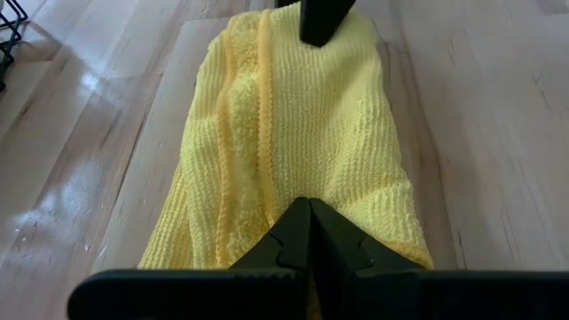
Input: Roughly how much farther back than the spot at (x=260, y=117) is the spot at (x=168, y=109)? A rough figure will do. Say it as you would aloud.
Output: Four centimetres.
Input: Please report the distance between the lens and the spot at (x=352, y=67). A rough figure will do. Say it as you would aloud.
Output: Twelve centimetres.
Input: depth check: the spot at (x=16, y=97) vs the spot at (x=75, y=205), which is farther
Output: The spot at (x=16, y=97).
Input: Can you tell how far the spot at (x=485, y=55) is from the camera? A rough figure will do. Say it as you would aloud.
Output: Fourteen centimetres.
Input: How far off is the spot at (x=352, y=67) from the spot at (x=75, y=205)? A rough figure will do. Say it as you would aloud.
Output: Fourteen centimetres.
